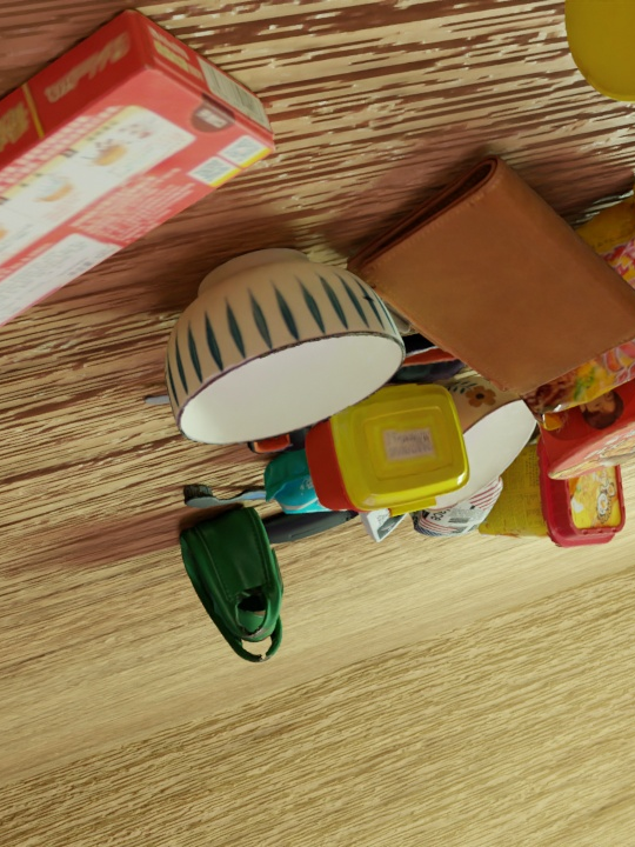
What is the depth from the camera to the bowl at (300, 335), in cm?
53.2
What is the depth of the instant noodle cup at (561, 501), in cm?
107.9
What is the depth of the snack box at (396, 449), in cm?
71.1
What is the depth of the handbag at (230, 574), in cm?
94.2
